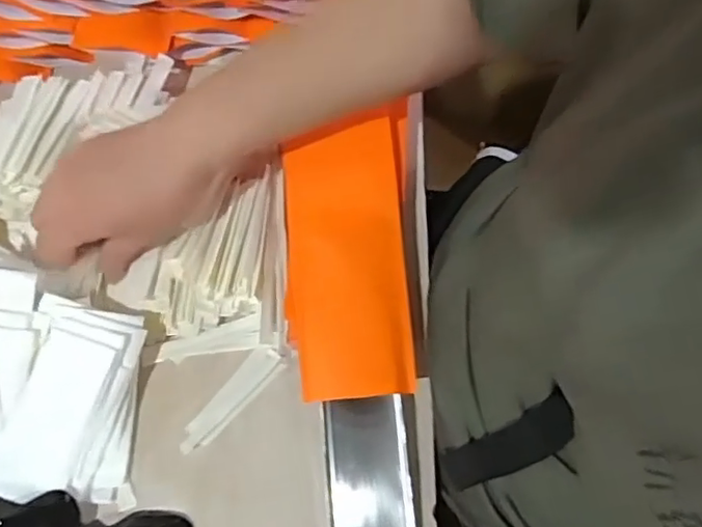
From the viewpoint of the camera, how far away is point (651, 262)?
251mm

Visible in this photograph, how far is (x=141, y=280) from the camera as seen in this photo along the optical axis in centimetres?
44.1

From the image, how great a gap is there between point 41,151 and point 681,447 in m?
0.44

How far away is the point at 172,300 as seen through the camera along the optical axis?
17.33 inches

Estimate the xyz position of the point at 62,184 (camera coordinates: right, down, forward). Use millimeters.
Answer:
(-178, -49, 378)

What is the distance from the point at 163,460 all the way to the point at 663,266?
340mm

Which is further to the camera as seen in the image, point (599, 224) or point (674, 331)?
point (599, 224)

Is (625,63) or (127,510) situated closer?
(625,63)

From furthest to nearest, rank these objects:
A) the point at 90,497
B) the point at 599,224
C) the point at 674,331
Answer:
1. the point at 90,497
2. the point at 599,224
3. the point at 674,331

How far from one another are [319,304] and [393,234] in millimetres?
76

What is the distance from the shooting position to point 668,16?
0.833ft

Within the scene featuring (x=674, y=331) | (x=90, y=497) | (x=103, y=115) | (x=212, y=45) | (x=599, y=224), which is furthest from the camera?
(x=212, y=45)

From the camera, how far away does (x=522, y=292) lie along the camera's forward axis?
1.113ft

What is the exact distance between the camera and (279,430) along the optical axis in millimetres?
443

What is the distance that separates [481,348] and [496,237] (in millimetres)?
72

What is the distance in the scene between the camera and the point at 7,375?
39.3 centimetres

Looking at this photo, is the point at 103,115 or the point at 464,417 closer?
the point at 464,417

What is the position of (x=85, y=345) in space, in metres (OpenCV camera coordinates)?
(-0.174, 0.054, 0.402)

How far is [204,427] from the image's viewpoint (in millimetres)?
427

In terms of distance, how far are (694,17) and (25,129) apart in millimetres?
438

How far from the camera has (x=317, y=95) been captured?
1.255 feet

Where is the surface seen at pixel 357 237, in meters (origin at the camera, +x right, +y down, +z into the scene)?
(0.005, -0.019, 0.437)
